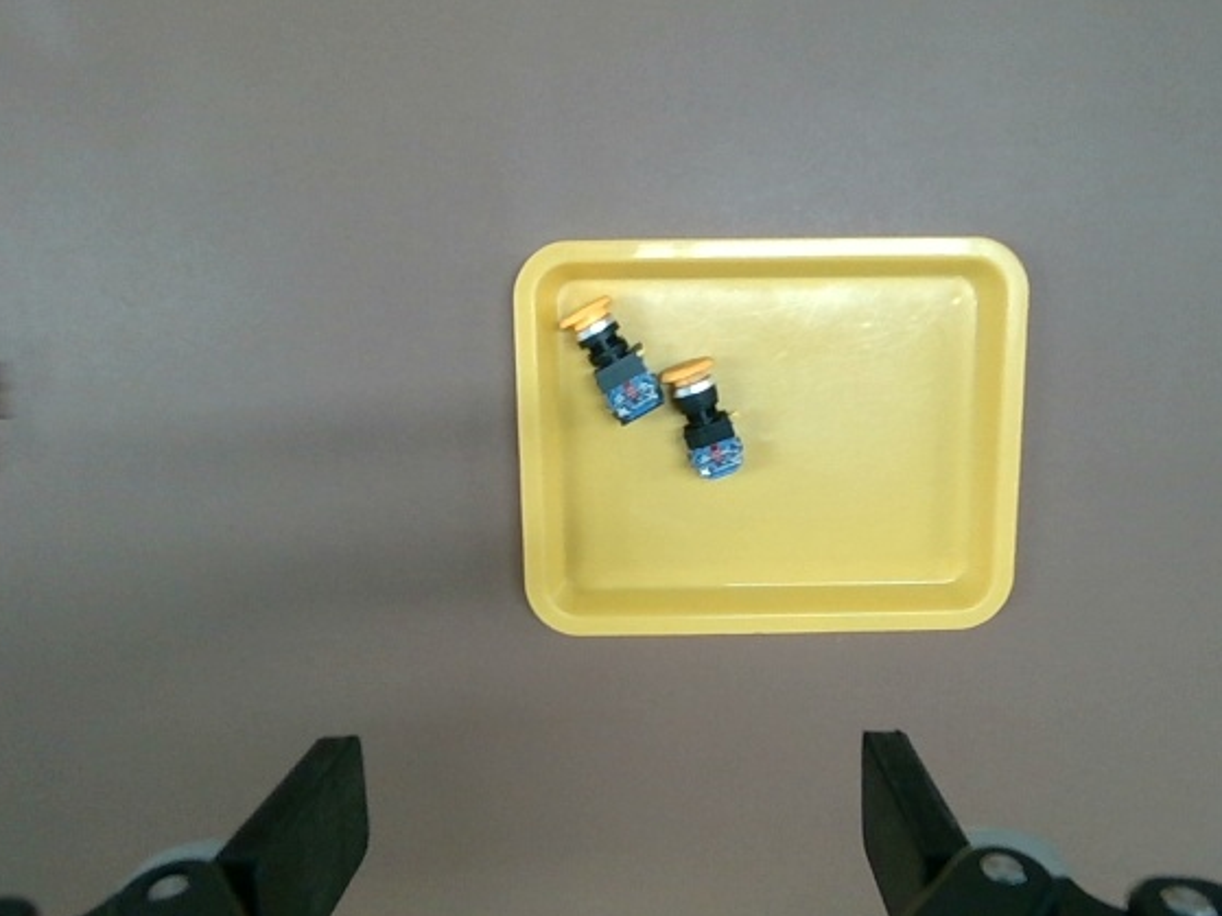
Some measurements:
The width of the yellow tray at <971, 438> is 33.4 centimeters.
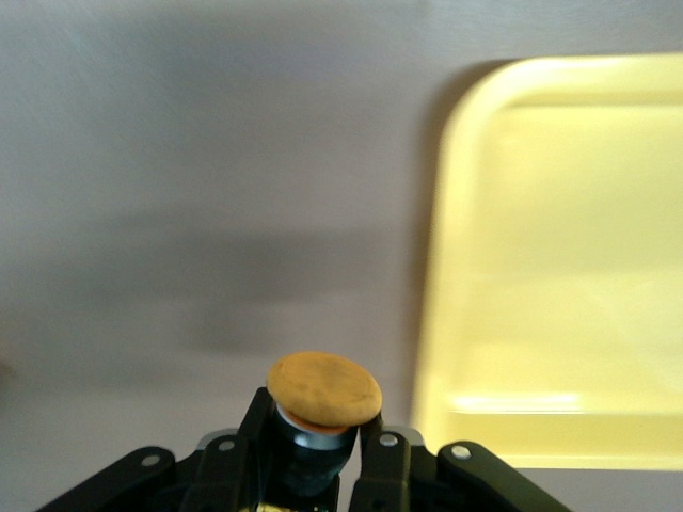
The width of the orange-yellow cap at <322, 387> is 3.8 centimeters.
